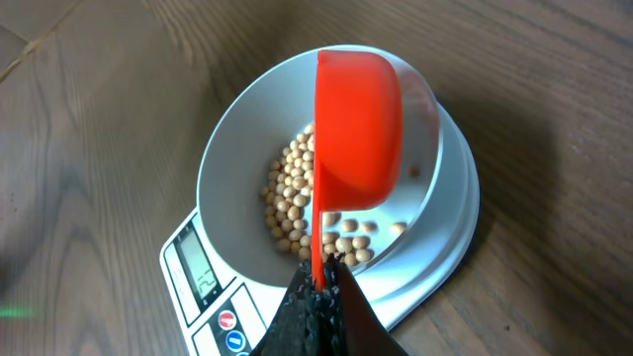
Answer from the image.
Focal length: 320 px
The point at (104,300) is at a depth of 28.3 centimetres.
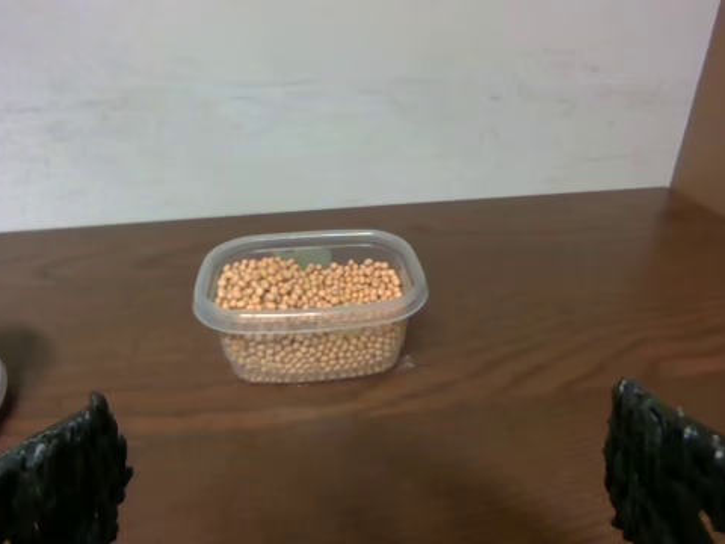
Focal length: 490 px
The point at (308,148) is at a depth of 59.2 centimetres.
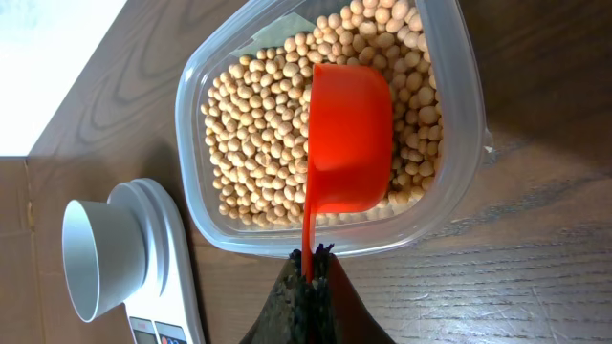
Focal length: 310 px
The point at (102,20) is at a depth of 43.6 centimetres.
